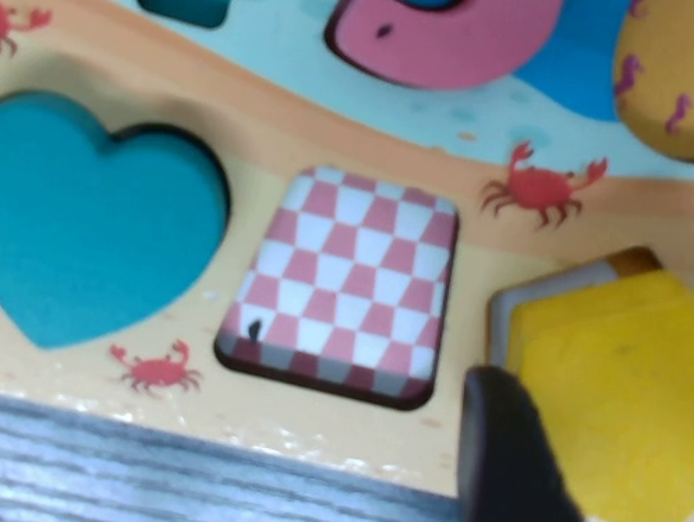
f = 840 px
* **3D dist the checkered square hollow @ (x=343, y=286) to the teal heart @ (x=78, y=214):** 3.3 cm.
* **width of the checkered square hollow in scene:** 2.4 cm.
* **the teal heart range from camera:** 8.9 cm.
